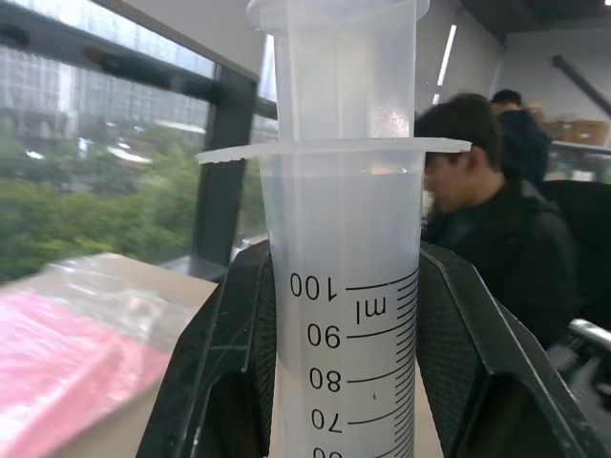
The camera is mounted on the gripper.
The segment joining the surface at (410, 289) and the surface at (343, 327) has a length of 16 mm.
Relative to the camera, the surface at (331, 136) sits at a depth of 76 mm.
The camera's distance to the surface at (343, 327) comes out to 76 mm.
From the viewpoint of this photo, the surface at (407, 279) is 77 mm away.
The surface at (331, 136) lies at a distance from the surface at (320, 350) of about 44 mm.
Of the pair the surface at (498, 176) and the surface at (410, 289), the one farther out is the surface at (498, 176).
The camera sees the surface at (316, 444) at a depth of 85 mm.
